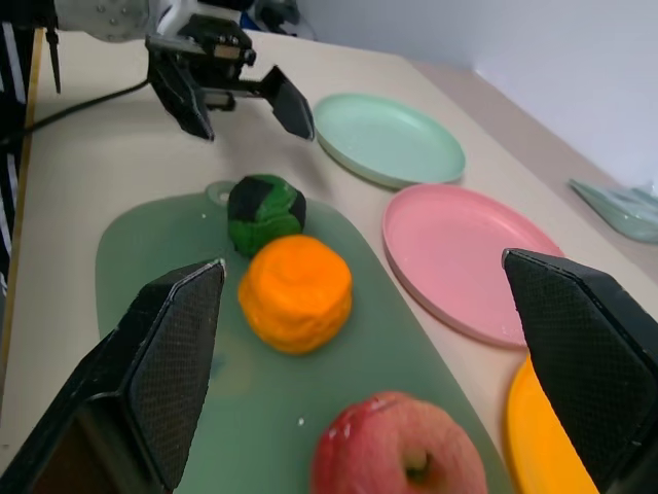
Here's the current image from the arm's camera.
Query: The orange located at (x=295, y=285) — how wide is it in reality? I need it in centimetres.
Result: Roughly 6.7 centimetres
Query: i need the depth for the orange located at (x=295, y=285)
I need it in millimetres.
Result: Roughly 236 millimetres
